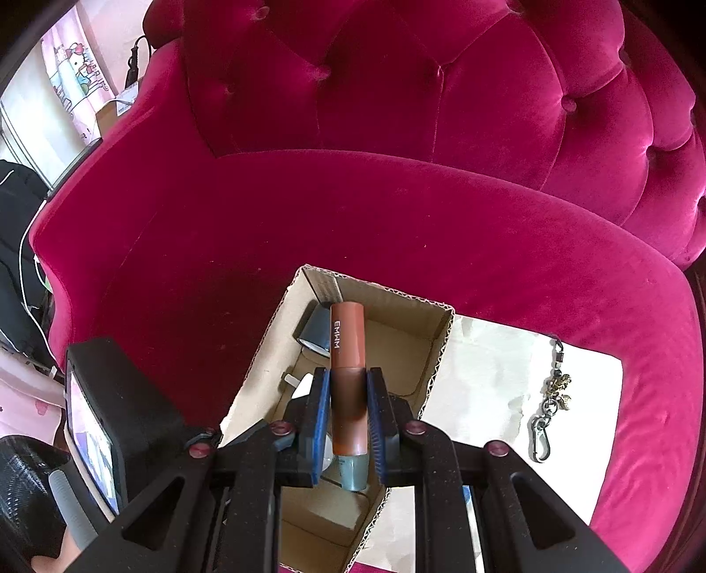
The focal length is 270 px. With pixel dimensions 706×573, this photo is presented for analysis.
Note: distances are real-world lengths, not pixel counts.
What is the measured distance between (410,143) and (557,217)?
23.8 cm

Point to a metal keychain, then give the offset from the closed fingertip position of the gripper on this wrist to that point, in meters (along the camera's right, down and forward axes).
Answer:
(550, 403), offset (0.186, 0.055, 0.059)

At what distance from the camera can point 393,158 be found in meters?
0.36

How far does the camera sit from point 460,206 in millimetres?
294

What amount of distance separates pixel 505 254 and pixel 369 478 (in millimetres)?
261

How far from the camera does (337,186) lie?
33.5 centimetres

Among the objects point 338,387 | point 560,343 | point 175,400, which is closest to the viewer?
point 338,387

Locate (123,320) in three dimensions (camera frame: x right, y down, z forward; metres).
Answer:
(-0.333, 0.022, 0.295)

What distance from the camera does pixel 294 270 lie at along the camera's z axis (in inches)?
11.18

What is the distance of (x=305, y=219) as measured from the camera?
315 millimetres

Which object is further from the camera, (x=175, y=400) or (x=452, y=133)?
(x=452, y=133)

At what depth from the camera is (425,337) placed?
0.23 metres

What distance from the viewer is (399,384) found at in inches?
8.53

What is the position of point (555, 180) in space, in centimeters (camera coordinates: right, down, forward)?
(30.7, -18.7, 28.3)

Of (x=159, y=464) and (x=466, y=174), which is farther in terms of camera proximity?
(x=466, y=174)

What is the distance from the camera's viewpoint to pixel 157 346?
0.27 meters

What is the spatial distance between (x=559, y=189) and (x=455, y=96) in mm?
209

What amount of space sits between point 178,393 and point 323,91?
447mm

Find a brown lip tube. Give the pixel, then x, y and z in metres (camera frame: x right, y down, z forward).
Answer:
(347, 375), at (-0.001, 0.031, 0.116)
